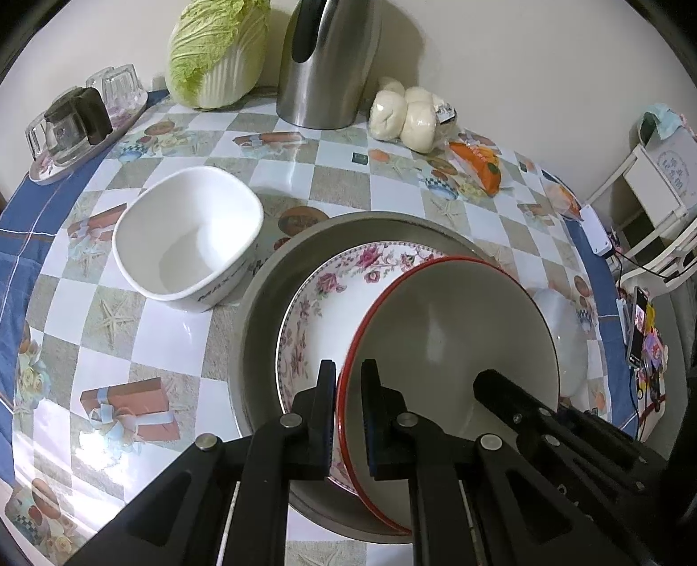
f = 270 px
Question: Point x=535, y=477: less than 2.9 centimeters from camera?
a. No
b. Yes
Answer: a.

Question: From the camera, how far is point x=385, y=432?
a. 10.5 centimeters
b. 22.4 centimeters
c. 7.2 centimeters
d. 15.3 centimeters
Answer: c.

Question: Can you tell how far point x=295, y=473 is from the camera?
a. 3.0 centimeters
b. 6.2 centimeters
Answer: b.

